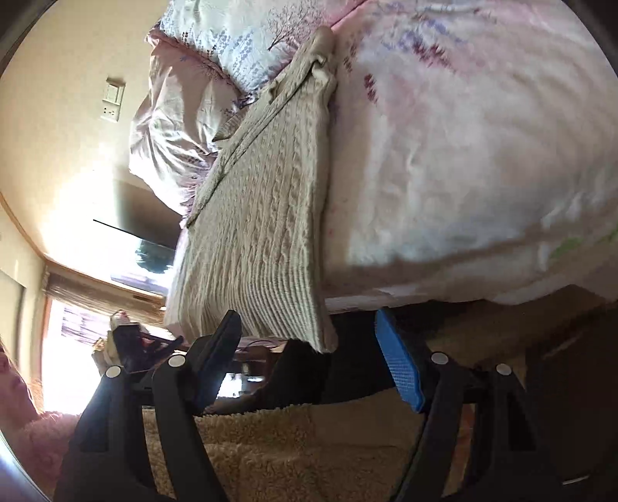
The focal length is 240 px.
| greater camera distance (the surface at column 259, row 124, the surface at column 233, row 245) | surface at column 259, row 124 |
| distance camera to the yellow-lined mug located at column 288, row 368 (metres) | No yellow-lined mug visible. |
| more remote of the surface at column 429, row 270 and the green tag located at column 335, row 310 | No green tag in view. |
| the quilt located at column 464, row 174 camera depth (metres) | 0.080 |
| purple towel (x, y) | Not in this picture. |
